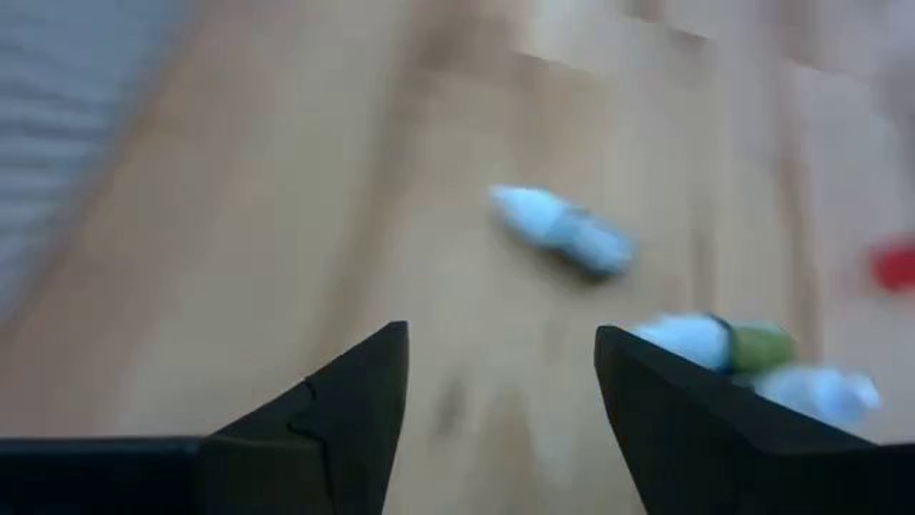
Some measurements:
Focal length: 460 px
Operator: Align with the small bottle at (x=834, y=395): left or right? Return JSON.
Robot: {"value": "right"}
Operator: Tell me the distance between the camera and the small bottle at (x=834, y=395). Answer in m. Return JSON.
Robot: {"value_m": 0.116}
Operator: Before grasping, in my camera's picture, do I need to go up or down to point straight at the small bottle at (x=834, y=395)? Return JSON.
Robot: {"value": "down"}
